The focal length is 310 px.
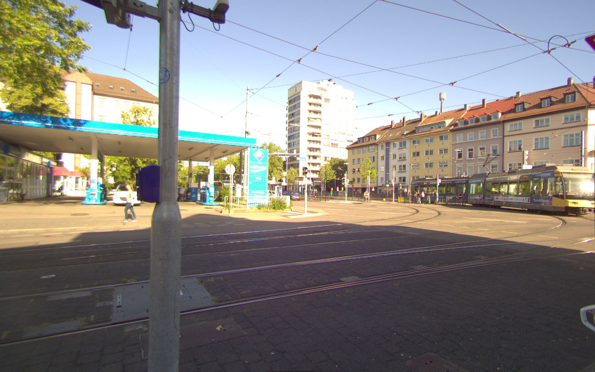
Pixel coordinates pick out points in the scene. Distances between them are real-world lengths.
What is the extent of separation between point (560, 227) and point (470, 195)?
24095mm

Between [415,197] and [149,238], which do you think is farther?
[415,197]

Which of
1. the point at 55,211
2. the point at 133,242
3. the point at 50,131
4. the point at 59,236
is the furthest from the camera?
the point at 50,131

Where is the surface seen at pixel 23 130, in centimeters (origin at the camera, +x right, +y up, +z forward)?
(-1785, 362, 1972)

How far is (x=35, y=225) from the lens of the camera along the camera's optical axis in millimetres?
11538

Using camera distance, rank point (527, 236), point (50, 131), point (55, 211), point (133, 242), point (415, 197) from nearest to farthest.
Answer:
point (133, 242) → point (527, 236) → point (55, 211) → point (50, 131) → point (415, 197)

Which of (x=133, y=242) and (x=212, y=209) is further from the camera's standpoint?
(x=212, y=209)

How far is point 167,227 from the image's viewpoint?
10.8 metres

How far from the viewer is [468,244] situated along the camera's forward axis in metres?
8.03

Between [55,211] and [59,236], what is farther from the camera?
[55,211]

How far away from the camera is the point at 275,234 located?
348 inches

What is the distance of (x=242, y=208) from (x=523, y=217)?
15263 mm

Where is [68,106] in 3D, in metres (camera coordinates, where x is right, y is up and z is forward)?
(-36.07, 12.25, 47.68)

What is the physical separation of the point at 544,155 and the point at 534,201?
35690mm

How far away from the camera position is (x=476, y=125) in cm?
5883

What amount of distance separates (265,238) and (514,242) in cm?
675

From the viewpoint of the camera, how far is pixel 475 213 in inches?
716

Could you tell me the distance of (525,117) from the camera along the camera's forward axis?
51.7m

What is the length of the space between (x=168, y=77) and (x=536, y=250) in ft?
27.9

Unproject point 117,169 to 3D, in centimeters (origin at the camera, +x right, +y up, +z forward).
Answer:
(-2614, 264, 4372)

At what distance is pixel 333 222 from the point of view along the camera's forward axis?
12735 millimetres

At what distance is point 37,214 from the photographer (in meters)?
14.0

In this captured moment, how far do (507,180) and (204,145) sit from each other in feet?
86.5
